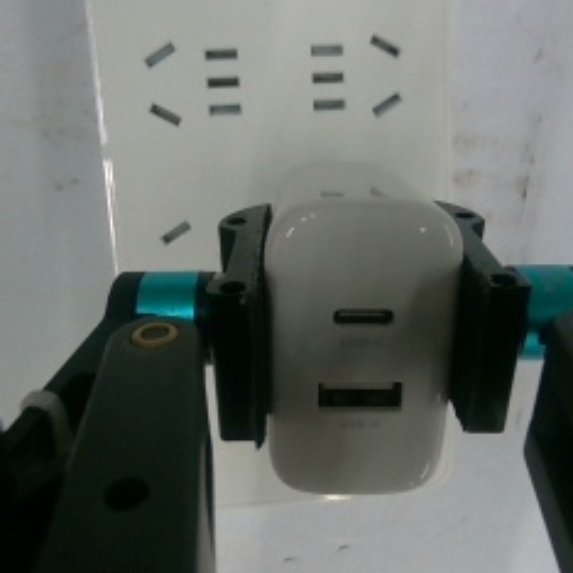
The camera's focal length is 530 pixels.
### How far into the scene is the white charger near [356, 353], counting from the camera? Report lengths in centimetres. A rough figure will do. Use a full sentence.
Seen from the camera, the white charger near [356, 353] lies at a depth of 9 centimetres.

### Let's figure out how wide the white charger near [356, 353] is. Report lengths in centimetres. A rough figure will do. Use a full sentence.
The real width of the white charger near [356, 353] is roughly 3 centimetres.

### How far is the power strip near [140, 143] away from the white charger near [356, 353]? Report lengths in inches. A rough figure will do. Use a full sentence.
The estimated distance from the white charger near [356, 353] to the power strip near [140, 143] is 3 inches.

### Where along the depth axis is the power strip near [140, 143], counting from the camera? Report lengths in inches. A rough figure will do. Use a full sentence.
From where the picture was taken, the power strip near [140, 143] is about 5 inches away.

